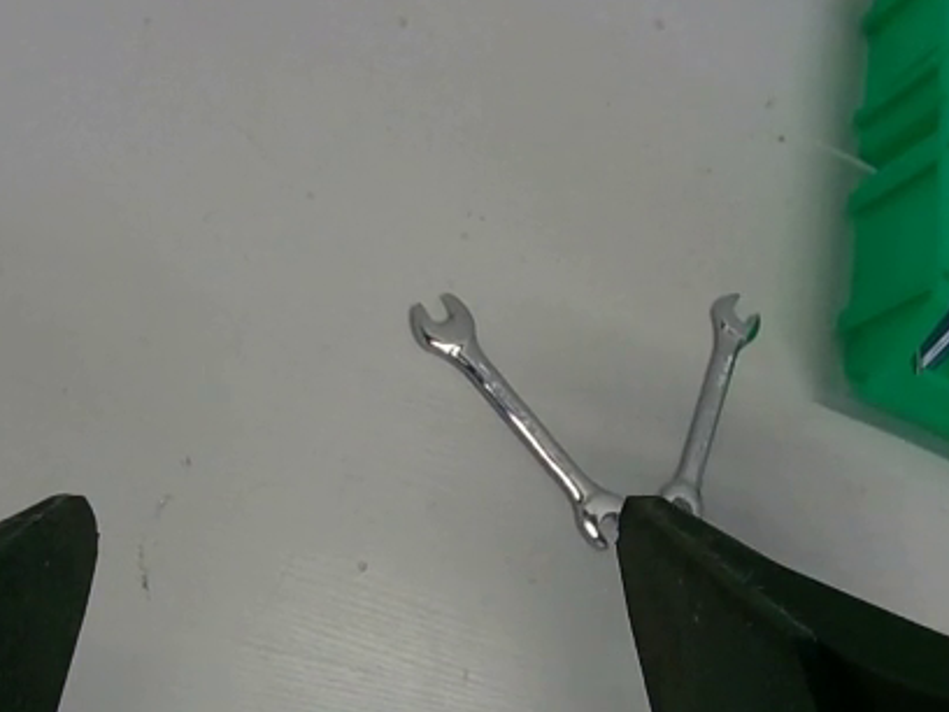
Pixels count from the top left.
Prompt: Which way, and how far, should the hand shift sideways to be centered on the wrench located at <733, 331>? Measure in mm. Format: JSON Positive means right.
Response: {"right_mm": 202}

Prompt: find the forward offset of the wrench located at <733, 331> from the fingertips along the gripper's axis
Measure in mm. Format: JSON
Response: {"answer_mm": 282}

